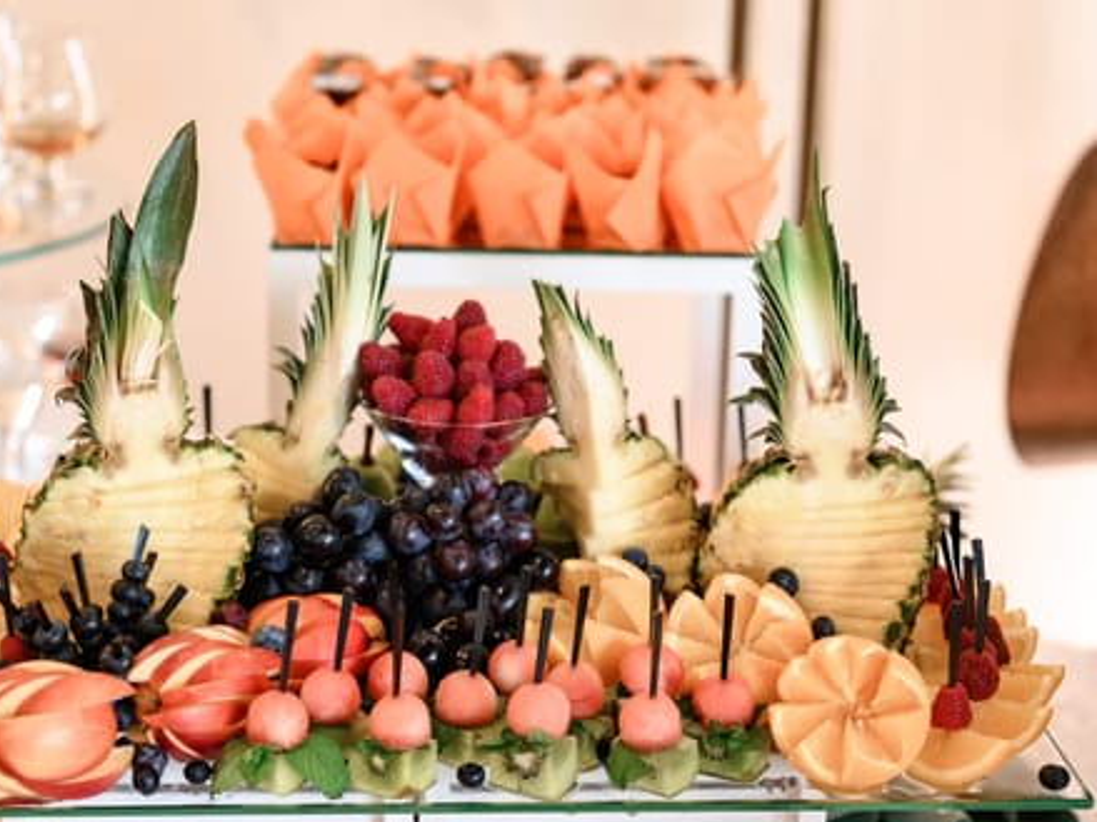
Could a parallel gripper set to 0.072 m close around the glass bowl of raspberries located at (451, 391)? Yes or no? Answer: no
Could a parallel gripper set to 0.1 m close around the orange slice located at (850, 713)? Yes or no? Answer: yes
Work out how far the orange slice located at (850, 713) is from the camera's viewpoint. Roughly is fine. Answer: 1.4 m
